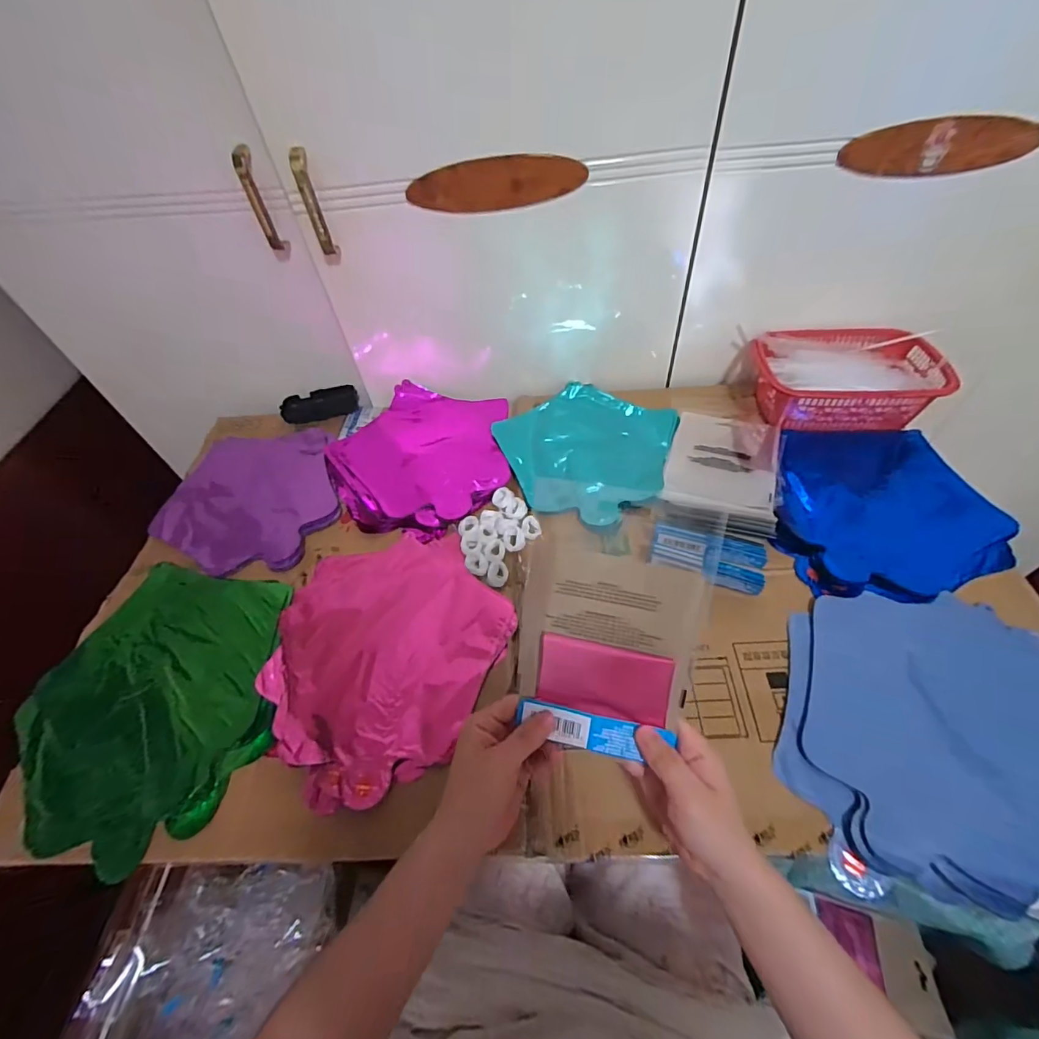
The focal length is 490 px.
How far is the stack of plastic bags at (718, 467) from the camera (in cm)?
60.9
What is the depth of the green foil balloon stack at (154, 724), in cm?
47.7
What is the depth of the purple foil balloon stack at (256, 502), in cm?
61.5
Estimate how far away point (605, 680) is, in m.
0.341
